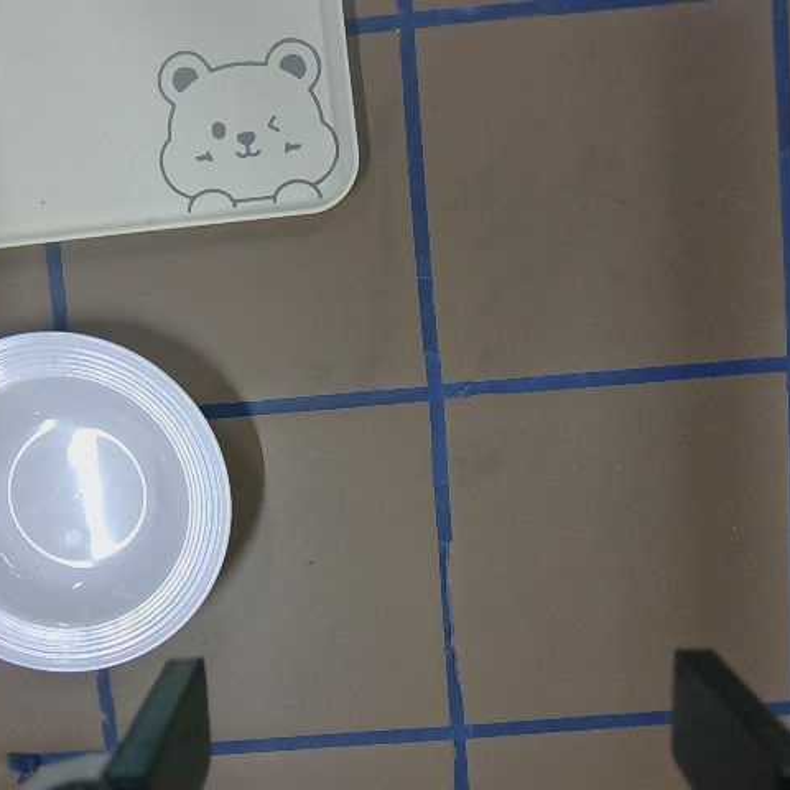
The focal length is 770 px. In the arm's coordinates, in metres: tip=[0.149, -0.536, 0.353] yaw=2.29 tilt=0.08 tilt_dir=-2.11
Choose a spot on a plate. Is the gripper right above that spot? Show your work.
Plate: pixel (58, 481)
Where the gripper would land: (412, 462)
Gap right in the picture: about -0.240 m
Gap up in the picture: about -0.007 m
Picture right, in the arm's axes = (cos(yaw), sin(yaw)) = (cos(2.29), sin(2.29)) = (-0.659, 0.752)
Picture up, in the arm's axes = (-sin(yaw), cos(yaw)) = (-0.752, -0.659)
Move = gap right * picture right + gap up * picture up = -0.240 * (-0.659, 0.752) + (-0.007) * (-0.752, -0.659) = (0.163, -0.176) m
Target = tip + move = (0.149, -0.536) + (0.163, -0.176) = (0.312, -0.712) m
Distance to move = sqrt(0.163^2 + (-0.176)^2) = 0.240 m
Lined up (within 0.02 m)? 0.240 >= 0.02, so no
